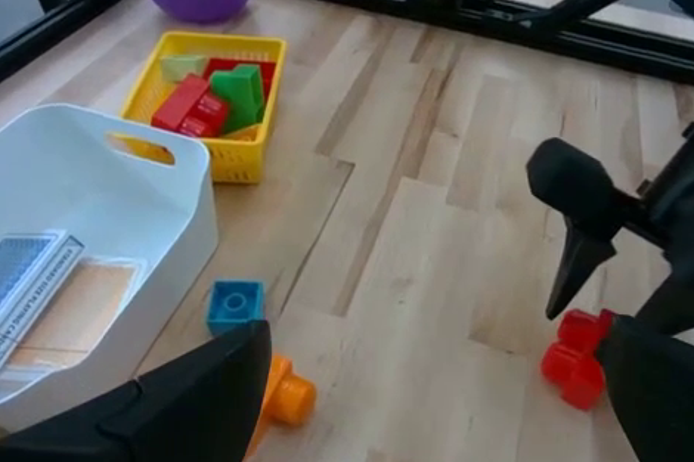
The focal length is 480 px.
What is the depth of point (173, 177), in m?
0.346
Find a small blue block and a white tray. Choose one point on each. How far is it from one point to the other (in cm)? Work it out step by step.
Small blue block: pixel (234, 295), depth: about 31.8 cm
White tray: pixel (43, 180), depth: about 34.5 cm
Difference in the image plane: about 17.0 cm
Depth difference = 34.5 - 31.8 = 2.7 cm
Distance = sqrt(difference in the image plane^2 + depth difference^2) = sqrt(17.0^2 + 2.7^2) = 17.2 cm
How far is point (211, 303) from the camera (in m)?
0.310
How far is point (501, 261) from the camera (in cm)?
38.3
